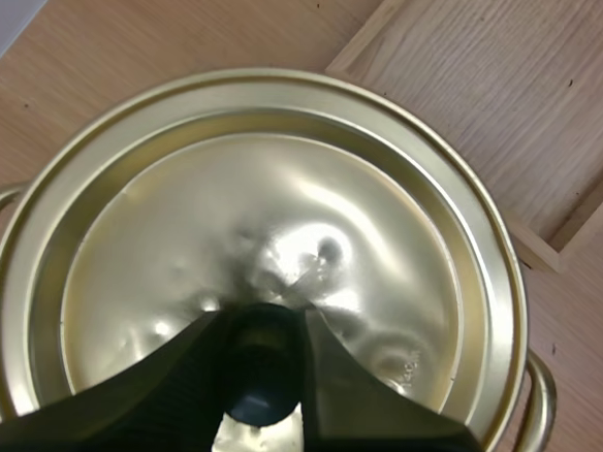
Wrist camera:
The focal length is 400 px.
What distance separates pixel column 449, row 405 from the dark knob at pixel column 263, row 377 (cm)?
~7.2 cm.
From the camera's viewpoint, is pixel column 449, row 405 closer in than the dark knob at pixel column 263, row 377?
Nope.
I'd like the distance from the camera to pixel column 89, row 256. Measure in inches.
~5.3 in.
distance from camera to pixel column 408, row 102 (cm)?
~21.7 cm.
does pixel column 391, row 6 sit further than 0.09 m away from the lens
Yep.
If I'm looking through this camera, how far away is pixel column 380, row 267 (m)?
~0.136 m.
